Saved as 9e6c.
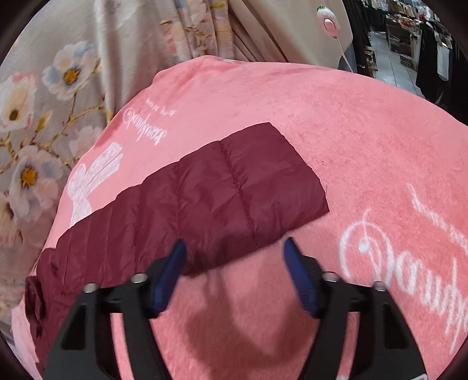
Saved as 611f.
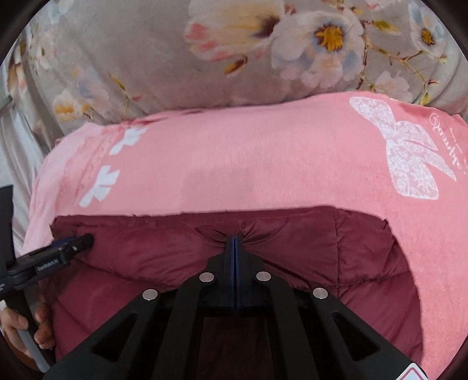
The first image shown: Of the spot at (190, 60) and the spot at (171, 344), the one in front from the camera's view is the spot at (171, 344).
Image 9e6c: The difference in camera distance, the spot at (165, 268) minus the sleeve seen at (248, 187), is -0.075m.
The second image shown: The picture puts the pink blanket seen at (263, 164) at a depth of 0.237m.
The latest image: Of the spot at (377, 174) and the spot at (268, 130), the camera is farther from the spot at (268, 130).
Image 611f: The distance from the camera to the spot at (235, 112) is 0.357m.
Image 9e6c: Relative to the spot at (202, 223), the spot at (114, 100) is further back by 0.230m.
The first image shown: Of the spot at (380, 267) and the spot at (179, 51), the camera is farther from the spot at (179, 51).
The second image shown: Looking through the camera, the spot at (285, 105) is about 0.350m away.
